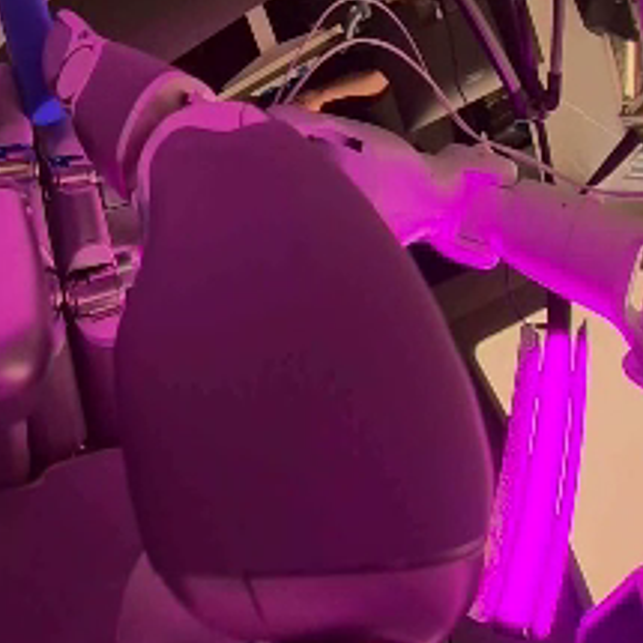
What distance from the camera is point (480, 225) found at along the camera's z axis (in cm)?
45.5

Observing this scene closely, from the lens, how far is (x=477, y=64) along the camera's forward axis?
1.357 meters

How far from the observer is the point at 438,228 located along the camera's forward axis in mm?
443

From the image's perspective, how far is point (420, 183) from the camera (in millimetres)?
402

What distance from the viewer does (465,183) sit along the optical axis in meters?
0.451

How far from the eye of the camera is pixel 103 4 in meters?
0.281

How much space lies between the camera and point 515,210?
0.447m

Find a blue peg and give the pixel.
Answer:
(16, 1)

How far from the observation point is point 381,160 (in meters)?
0.356
